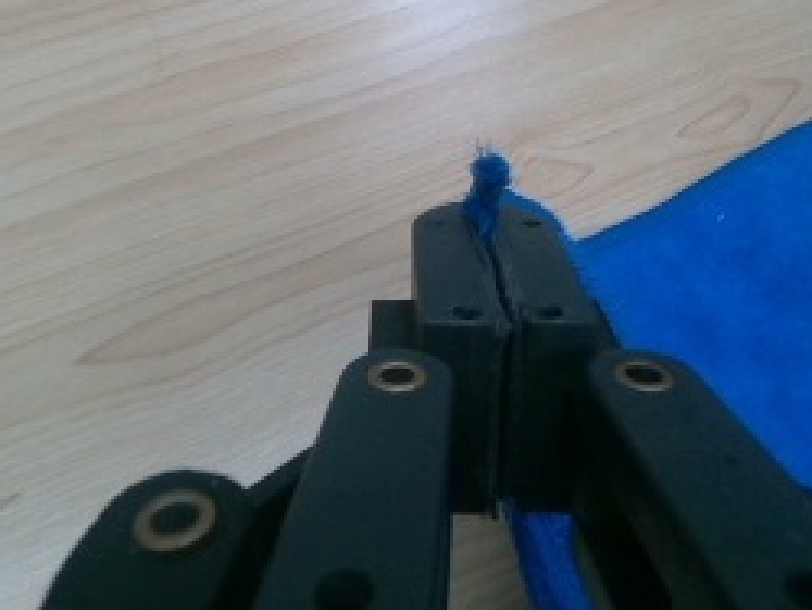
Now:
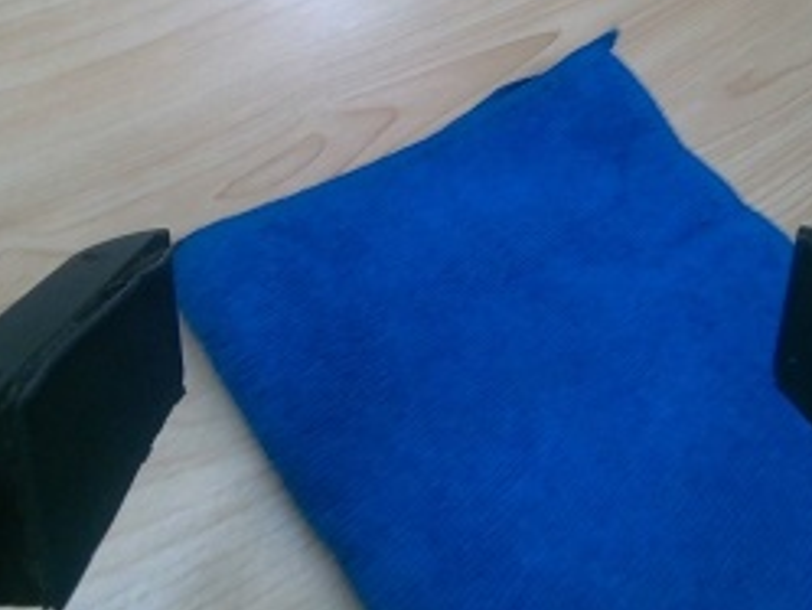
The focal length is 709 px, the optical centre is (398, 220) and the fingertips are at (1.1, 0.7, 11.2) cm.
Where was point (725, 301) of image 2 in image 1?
out of view
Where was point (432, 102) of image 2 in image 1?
out of view
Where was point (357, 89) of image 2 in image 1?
[763, 62]
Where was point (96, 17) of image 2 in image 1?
out of view
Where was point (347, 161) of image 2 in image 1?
[770, 119]
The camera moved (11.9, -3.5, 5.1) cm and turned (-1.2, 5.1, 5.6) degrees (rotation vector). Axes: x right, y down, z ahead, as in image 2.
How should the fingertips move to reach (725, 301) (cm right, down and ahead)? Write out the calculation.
Match in image 1: out of view, so can't triangulate
Depth: about 19.1 cm
Right of the camera = (x - centre x) * depth / focal length = (725 - 398) * 19.1 / 709 = 8.8 cm
Down from the camera = (y - centre y) * depth / focal length = (301 - 220) * 19.1 / 709 = 2.2 cm
Offset = (right, down, depth) - fingertips = (8.8, 2.2, 19.1) - (1.1, 0.7, 11.2) = (7.7, 1.5, 7.9) cm
Between the fingers? no
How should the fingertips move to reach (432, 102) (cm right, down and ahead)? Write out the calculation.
Match in image 1: out of view, so can't triangulate
Depth: about 22.4 cm
Right of the camera = (x - centre x) * depth / focal length = (432 - 398) * 22.4 / 709 = 1.1 cm
Down from the camera = (y - centre y) * depth / focal length = (102 - 220) * 22.4 / 709 = -3.7 cm
Offset = (right, down, depth) - fingertips = (1.1, -3.7, 22.4) - (1.1, 0.7, 11.2) = (0.0, -4.4, 11.2) cm
Between the fingers? no
